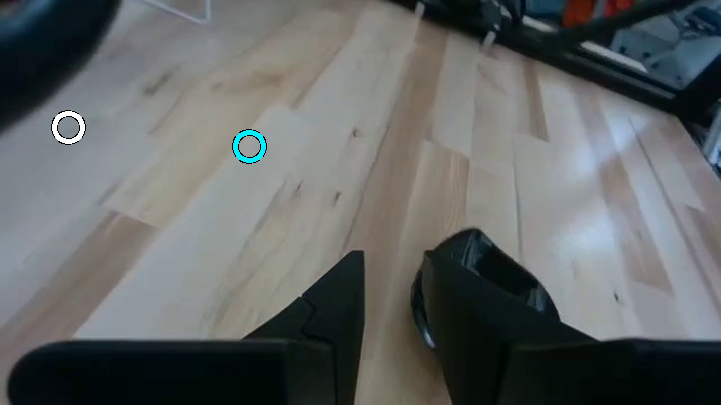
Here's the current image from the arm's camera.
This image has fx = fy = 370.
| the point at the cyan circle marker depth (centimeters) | 26 |
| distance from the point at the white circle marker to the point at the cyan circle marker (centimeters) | 11 |
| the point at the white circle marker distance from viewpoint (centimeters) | 23 |
